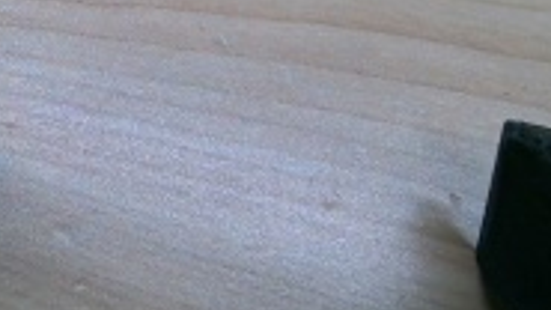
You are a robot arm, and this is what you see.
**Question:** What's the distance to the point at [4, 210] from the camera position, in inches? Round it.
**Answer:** The camera is 4 inches from the point at [4, 210].

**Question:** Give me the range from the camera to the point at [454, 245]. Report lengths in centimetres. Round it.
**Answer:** The point at [454, 245] sits about 11 centimetres away.

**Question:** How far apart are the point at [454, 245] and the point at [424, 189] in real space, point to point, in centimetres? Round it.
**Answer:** Around 1 centimetre.

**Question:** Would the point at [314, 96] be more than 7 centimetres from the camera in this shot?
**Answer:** Yes.

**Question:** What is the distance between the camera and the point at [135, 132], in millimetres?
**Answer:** 107 millimetres from the camera.

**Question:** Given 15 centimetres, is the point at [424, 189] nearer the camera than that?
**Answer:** Yes.

